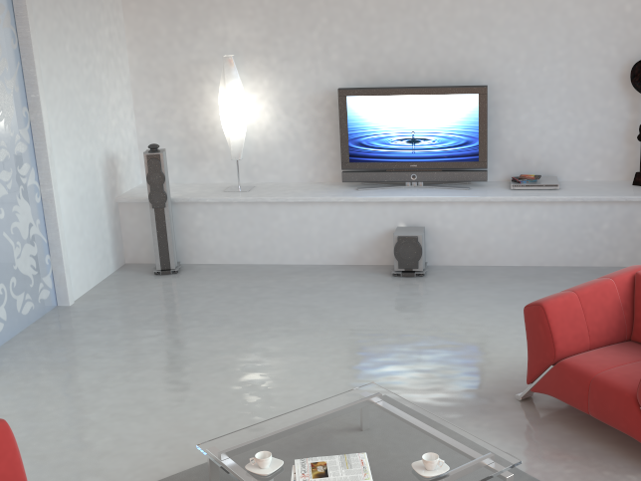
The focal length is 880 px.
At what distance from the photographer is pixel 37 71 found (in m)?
6.97

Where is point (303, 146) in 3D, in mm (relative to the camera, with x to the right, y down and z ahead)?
(-163, -899, 8545)

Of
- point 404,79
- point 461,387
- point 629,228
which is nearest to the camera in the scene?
point 461,387

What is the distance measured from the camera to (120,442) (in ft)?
16.8

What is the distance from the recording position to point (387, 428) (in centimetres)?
444

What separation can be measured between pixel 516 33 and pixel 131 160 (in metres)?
3.84

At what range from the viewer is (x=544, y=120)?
802cm

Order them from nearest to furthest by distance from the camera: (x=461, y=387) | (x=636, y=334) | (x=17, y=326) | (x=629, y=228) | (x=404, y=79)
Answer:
(x=636, y=334)
(x=461, y=387)
(x=17, y=326)
(x=629, y=228)
(x=404, y=79)

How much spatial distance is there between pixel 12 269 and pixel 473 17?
4.44m

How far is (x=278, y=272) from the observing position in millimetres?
8041

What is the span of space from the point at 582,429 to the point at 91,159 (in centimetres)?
492

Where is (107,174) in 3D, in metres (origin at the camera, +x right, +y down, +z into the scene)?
(-1.92, -0.60, 8.22)

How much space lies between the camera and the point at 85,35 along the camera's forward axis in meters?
7.78

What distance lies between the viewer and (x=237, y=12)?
327 inches

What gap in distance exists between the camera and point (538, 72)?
792 centimetres

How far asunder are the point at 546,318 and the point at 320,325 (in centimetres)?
221

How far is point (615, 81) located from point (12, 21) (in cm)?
505

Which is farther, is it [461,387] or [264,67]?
[264,67]

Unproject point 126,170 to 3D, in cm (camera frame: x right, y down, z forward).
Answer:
(-184, -66, 862)

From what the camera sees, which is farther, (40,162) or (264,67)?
(264,67)

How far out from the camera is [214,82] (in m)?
8.54

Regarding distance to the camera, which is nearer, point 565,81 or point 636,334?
point 636,334

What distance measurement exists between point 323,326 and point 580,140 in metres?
3.14
